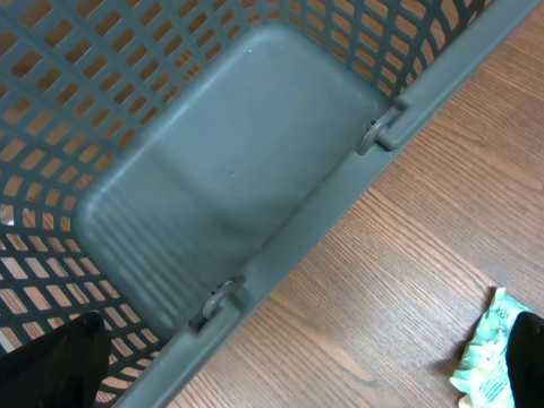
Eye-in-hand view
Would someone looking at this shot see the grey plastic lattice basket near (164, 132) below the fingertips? No.
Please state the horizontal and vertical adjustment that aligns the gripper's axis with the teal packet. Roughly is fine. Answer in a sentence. Along its own axes, the gripper should go toward the teal packet by 18 cm to the right and 23 cm down.
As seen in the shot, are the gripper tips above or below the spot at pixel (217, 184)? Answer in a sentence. In the shot, the gripper tips are below the spot at pixel (217, 184).
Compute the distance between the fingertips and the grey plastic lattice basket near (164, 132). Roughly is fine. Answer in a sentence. Distance from the claw tips to the grey plastic lattice basket is estimated at 40 cm.
